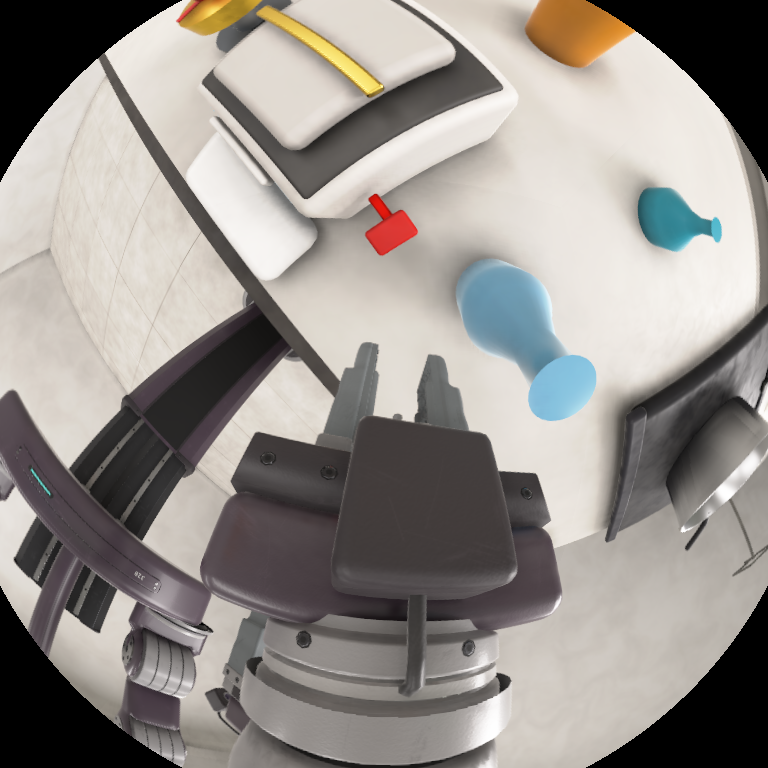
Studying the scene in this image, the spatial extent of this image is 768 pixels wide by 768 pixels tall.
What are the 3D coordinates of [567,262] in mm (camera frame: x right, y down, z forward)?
(179, -119, 192)

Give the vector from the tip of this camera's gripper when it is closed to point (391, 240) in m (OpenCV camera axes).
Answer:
(-0.004, -0.086, -0.002)

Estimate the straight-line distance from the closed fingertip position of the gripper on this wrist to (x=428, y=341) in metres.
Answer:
0.120

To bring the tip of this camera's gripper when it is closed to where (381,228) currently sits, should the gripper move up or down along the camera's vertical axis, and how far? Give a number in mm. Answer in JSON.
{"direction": "up", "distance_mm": 93}

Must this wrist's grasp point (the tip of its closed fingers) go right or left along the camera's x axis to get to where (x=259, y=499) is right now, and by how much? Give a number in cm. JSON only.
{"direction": "left", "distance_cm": 4.0}

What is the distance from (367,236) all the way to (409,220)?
0.099 ft

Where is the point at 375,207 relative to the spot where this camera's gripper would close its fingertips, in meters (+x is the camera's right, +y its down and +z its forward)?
(-0.015, -0.109, -0.009)

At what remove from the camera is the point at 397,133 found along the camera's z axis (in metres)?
0.094

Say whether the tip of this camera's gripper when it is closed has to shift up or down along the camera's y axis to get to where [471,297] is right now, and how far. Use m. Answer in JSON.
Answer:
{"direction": "up", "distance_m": 0.051}

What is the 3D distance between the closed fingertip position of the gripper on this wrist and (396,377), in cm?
14.0

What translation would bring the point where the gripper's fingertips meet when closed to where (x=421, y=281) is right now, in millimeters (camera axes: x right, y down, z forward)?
(26, -87, 75)

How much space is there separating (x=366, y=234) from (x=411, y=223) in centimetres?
3.1

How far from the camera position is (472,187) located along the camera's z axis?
0.174 metres

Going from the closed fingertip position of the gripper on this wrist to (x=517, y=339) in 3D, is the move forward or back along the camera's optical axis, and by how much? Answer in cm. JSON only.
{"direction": "back", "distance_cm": 3.0}

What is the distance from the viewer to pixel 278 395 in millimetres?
1525

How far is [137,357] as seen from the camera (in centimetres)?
158.9

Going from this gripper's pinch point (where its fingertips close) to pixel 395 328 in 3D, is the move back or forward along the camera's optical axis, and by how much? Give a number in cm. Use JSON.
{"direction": "forward", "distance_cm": 10.6}

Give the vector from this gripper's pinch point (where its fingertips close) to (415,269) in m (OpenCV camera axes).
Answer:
(0.020, -0.097, 0.069)

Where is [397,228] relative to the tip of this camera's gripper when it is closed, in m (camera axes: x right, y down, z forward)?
(0.000, -0.092, -0.007)

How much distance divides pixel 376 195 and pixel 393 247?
40 millimetres
